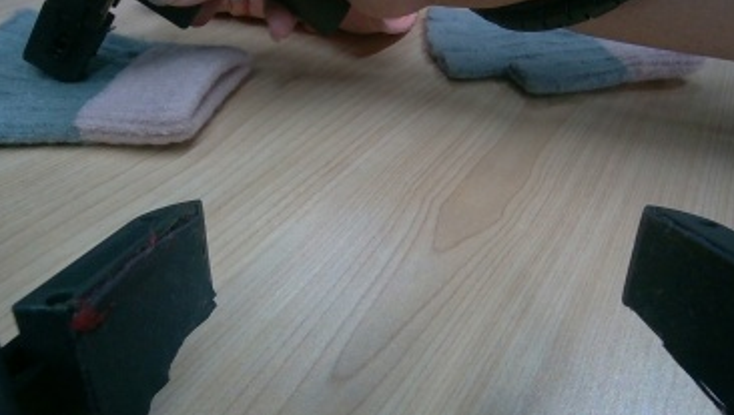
Query: Is the point at <317, 111> farther from the camera than the point at <179, 235>? Yes or no?
Result: yes
Query: What's the straight distance from the point at <329, 341> over to the point at <514, 39>? No need to be exact.
Result: around 9 inches
Query: What's the depth of the point at <51, 173> in this frame? No need to be exact.
Result: around 7 inches
Query: Relative to the point at <329, 341>, how far back does the point at <514, 39> sit? No need to be exact.
Result: around 5 inches
Query: How far does the point at <141, 83> lie from the point of view of this shot? No need to be exact.
Result: around 8 inches
Query: How far from the camera would you say the point at <85, 119> is? No need to be exact.
Result: around 8 inches
